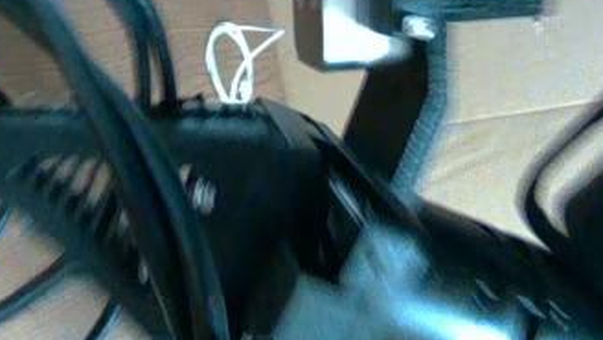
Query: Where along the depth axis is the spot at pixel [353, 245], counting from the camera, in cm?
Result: The spot at pixel [353, 245] has a depth from the camera of 12.5 centimetres.
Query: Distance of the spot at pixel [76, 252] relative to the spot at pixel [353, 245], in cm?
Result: Straight-line distance, the spot at pixel [353, 245] to the spot at pixel [76, 252]: 7.2 centimetres.
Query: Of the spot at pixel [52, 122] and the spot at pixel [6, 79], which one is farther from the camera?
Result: From the camera's viewpoint, the farther of the spot at pixel [6, 79] and the spot at pixel [52, 122] is the spot at pixel [6, 79].
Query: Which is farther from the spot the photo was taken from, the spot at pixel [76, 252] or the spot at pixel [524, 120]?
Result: From the camera's viewpoint, the farther of the spot at pixel [76, 252] and the spot at pixel [524, 120] is the spot at pixel [524, 120].
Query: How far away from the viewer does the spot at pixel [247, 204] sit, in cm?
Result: The estimated depth of the spot at pixel [247, 204] from the camera is 14.4 centimetres.
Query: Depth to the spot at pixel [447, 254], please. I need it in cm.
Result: Measured from the camera, the spot at pixel [447, 254] is 16.0 centimetres away.
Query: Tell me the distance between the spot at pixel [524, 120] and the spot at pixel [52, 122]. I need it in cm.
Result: The segment joining the spot at pixel [524, 120] and the spot at pixel [52, 122] has a length of 80.1 centimetres.
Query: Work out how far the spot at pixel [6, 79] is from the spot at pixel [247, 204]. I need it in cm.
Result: The Euclidean distance from the spot at pixel [6, 79] to the spot at pixel [247, 204] measures 34.8 centimetres.
